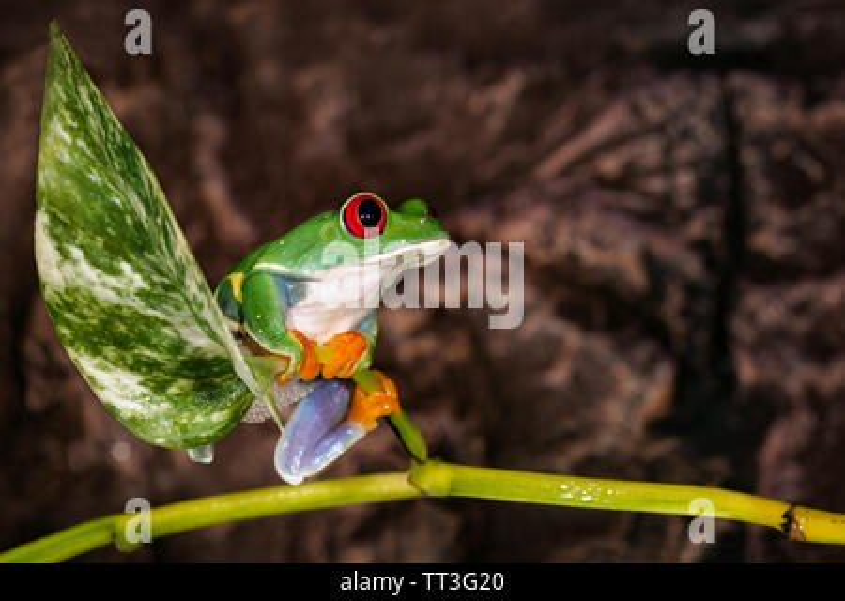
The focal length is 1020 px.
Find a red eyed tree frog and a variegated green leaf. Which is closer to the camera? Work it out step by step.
Red eyed tree frog: at (327, 318), depth ≈ 20.6 cm
Variegated green leaf: at (126, 277), depth ≈ 17.7 cm
Comparison: 17.7 < 20.6
Answer: variegated green leaf
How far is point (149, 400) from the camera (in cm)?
19.5
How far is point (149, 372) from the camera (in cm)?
19.3
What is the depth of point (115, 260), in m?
0.17
